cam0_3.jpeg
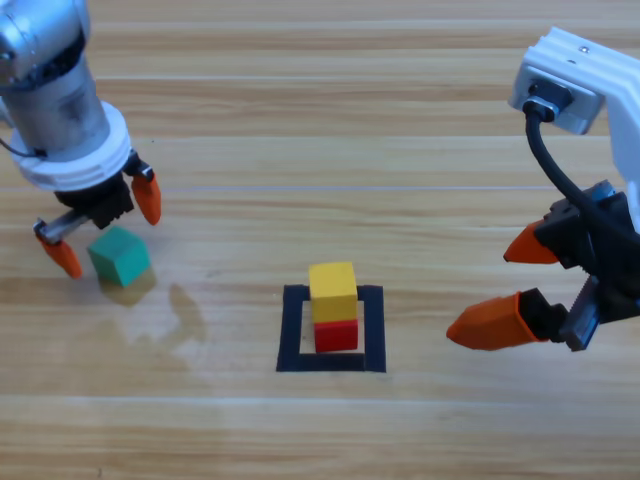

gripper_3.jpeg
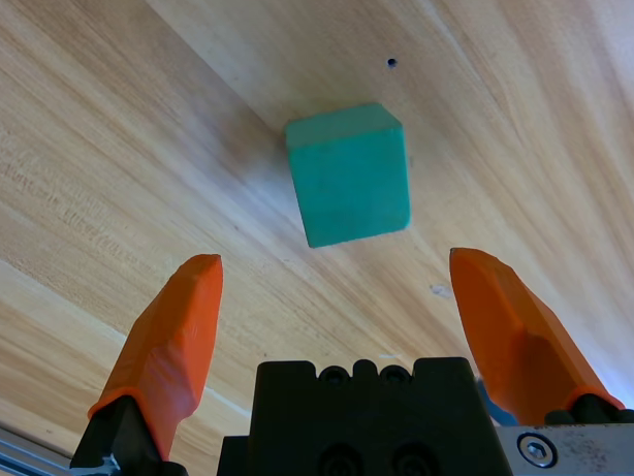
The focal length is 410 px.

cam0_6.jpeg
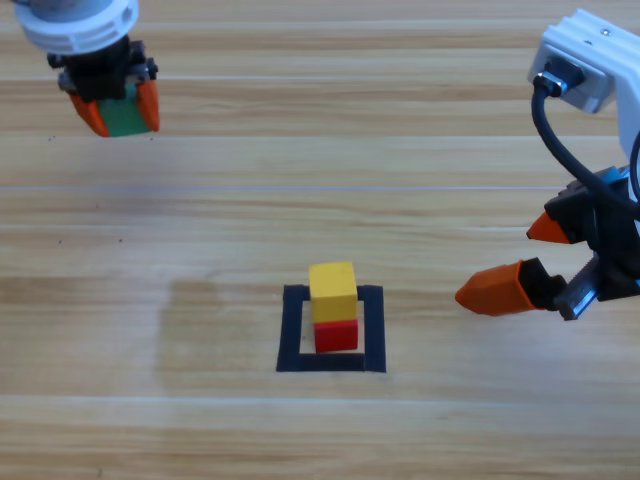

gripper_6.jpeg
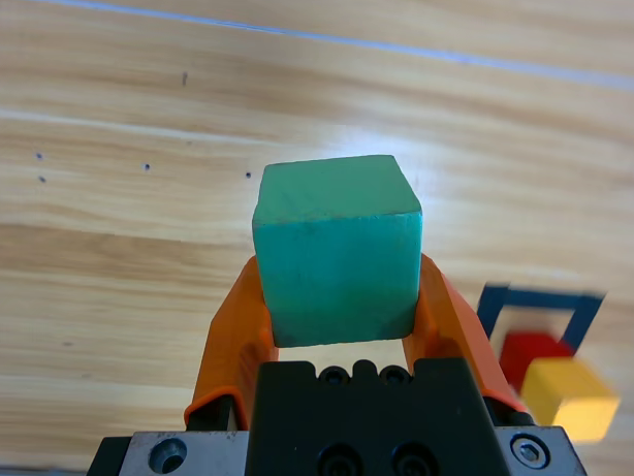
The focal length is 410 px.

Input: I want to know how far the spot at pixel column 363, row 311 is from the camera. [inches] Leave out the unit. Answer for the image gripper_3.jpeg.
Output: 8.9
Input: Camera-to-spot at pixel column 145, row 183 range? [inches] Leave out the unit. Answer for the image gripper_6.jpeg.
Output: 10.8
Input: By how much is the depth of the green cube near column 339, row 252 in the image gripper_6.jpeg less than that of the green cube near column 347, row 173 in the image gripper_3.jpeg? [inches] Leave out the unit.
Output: 1.7
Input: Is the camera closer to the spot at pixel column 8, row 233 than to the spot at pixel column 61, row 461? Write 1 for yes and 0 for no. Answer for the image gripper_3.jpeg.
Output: 1
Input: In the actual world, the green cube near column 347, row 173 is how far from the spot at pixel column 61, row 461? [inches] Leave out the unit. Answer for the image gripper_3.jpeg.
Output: 10.9
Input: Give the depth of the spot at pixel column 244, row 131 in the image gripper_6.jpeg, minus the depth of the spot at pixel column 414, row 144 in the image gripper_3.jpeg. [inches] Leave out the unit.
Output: 3.2
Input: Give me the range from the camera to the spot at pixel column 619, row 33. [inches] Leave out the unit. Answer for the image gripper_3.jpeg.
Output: 6.5
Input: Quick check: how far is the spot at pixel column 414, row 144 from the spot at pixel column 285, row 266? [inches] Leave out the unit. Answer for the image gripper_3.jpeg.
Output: 3.4
